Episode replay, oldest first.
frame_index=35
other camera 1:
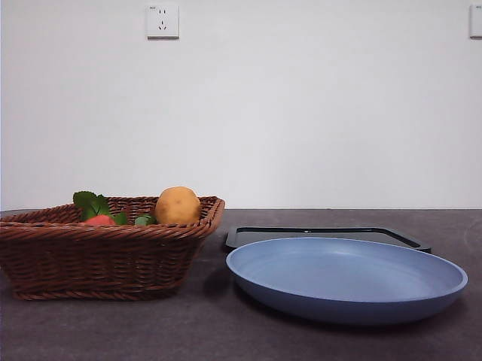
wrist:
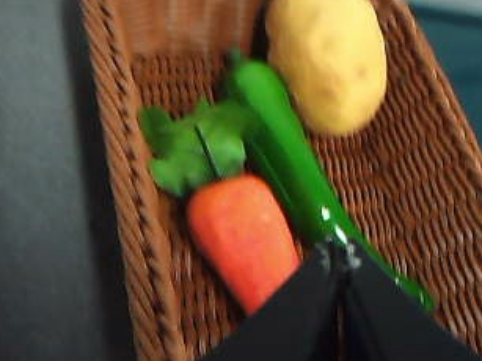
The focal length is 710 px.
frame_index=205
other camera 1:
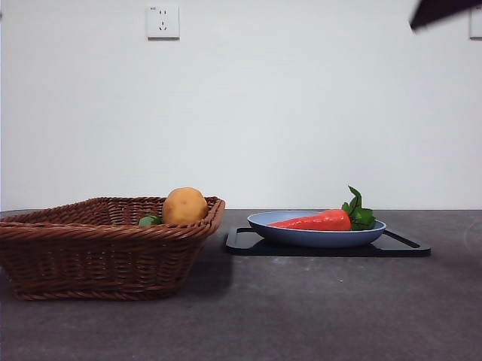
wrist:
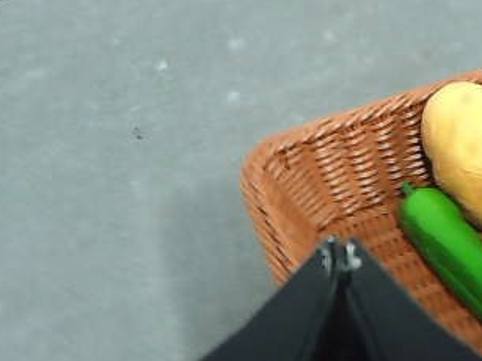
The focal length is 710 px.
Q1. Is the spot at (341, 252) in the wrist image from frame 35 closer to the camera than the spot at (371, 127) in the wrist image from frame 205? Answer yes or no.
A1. yes

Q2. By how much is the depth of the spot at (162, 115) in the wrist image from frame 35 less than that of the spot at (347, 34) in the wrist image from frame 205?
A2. 284 millimetres

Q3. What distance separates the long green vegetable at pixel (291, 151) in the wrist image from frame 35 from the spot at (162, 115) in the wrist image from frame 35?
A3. 69 millimetres

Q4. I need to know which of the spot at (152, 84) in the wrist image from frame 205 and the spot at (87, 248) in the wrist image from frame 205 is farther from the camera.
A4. the spot at (152, 84) in the wrist image from frame 205

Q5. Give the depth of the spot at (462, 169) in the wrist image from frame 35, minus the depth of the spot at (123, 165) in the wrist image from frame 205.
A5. -172 millimetres

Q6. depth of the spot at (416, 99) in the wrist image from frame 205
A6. 427 millimetres

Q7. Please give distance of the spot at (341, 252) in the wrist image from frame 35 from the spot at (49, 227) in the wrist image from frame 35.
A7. 232 millimetres

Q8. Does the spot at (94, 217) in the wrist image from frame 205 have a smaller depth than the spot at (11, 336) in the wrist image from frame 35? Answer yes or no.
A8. no

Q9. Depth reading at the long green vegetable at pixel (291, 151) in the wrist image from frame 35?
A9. 351 millimetres

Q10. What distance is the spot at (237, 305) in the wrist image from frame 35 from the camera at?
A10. 331 millimetres

